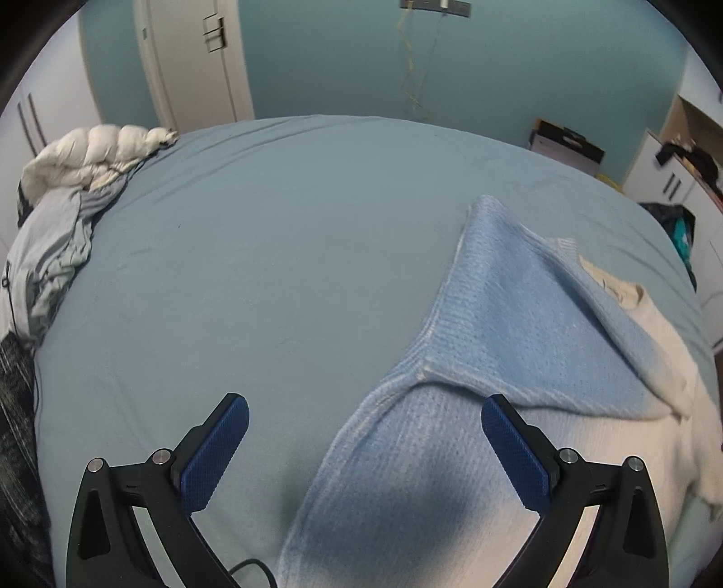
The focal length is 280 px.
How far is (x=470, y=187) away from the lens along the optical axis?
0.45 m

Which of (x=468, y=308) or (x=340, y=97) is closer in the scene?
(x=468, y=308)

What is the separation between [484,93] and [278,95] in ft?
3.83

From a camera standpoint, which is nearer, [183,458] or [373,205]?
[183,458]

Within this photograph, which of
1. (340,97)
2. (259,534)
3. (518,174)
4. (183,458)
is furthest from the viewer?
(340,97)

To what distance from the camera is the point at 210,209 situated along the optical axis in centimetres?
41.2

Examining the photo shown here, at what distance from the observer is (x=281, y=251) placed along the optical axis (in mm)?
357

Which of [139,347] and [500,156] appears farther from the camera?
[500,156]

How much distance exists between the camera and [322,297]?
0.32m

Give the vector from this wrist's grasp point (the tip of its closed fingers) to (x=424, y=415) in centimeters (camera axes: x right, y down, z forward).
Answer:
(5.5, 5.8, 11.5)

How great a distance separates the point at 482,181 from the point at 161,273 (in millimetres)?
581

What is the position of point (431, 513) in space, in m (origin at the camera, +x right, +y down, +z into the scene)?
(0.057, 0.172, 0.196)

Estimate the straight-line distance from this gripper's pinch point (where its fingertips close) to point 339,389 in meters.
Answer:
0.14

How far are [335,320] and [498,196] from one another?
1.250 ft

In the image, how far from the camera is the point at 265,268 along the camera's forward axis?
1.116ft

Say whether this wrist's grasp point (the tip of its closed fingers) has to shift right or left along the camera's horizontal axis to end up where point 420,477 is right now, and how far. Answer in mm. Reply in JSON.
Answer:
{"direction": "right", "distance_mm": 49}

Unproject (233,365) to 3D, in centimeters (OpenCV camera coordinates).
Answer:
(-13.9, 5.3, 27.3)

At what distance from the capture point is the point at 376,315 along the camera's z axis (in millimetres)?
309

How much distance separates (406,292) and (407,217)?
0.451 ft

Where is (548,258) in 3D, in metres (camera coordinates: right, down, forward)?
(0.258, -0.079, 0.330)

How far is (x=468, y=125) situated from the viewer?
1197 millimetres

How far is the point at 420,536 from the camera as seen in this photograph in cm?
18.5

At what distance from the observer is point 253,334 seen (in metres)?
0.29

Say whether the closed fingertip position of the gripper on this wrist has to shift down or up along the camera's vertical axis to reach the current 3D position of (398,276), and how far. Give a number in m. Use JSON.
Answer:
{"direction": "up", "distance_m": 0.081}

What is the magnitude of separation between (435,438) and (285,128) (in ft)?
2.42

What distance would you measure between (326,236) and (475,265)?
0.20m

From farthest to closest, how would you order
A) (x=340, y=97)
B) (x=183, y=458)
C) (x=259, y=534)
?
(x=340, y=97), (x=259, y=534), (x=183, y=458)
